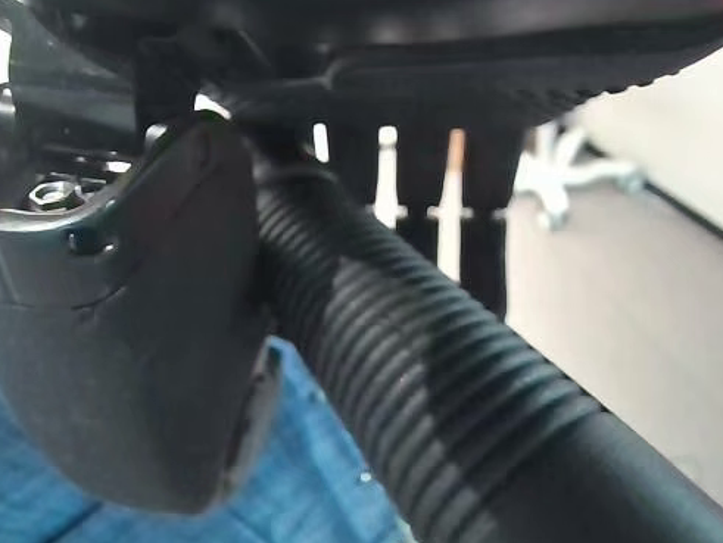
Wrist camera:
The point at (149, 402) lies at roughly seven centimetres from the camera.
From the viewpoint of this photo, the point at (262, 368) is eight centimetres away.
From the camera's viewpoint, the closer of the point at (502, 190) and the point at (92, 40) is the point at (92, 40).
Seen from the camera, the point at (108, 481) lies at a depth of seven centimetres.
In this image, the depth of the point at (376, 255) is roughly seven centimetres.
